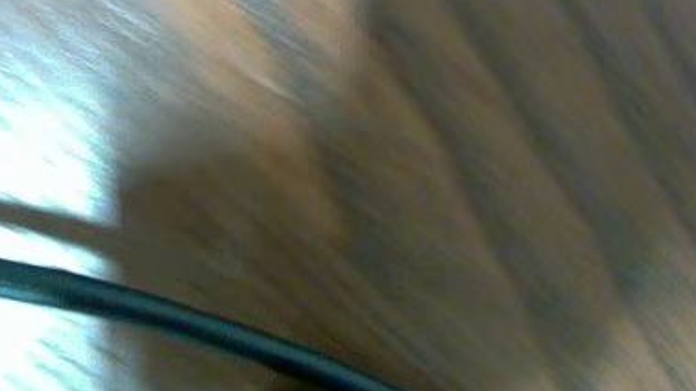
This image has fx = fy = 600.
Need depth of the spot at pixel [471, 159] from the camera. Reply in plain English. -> From the viewpoint of this photo, the spot at pixel [471, 159] is 89 mm away.
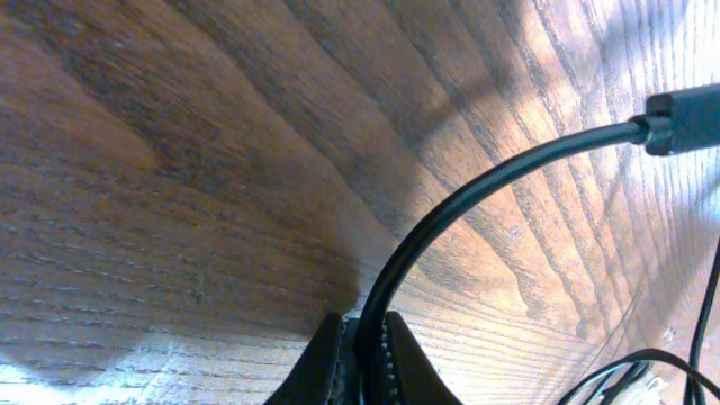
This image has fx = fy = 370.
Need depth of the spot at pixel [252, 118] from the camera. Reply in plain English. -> From the viewpoint of this photo, the spot at pixel [252, 118] is 60 mm away.
